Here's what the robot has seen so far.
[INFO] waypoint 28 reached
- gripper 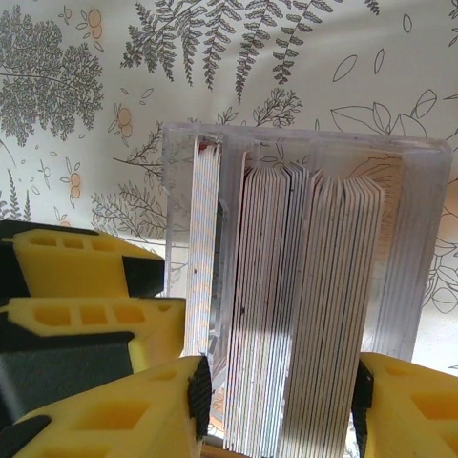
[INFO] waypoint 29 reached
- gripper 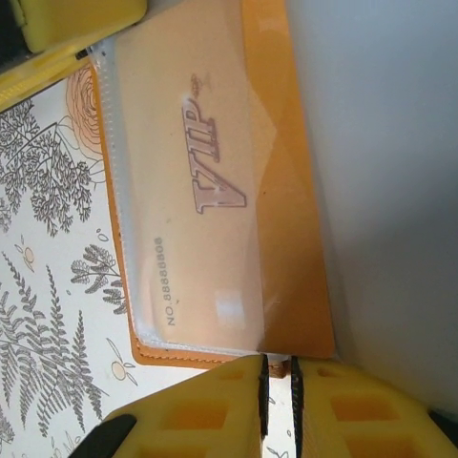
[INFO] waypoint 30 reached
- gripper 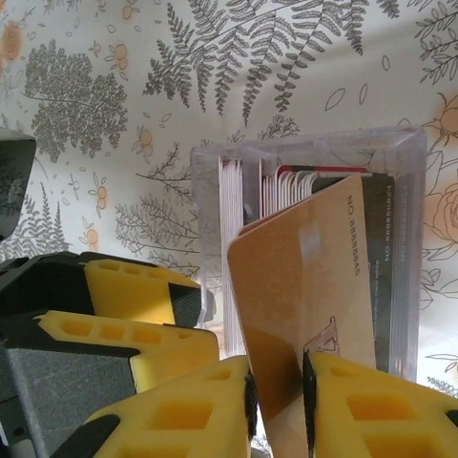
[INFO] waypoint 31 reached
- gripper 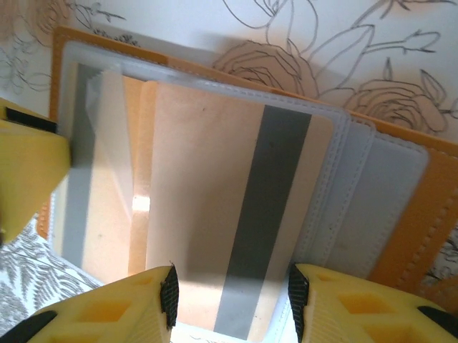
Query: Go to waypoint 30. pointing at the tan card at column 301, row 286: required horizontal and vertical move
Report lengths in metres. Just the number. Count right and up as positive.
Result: (0.006, 0.017)
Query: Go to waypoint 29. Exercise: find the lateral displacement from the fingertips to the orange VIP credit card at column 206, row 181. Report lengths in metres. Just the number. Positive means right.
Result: -0.019
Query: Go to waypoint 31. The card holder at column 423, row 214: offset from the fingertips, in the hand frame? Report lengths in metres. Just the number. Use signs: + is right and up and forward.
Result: (0.050, 0.030, -0.008)
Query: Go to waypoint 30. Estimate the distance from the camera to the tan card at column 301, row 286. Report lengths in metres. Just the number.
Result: 0.097
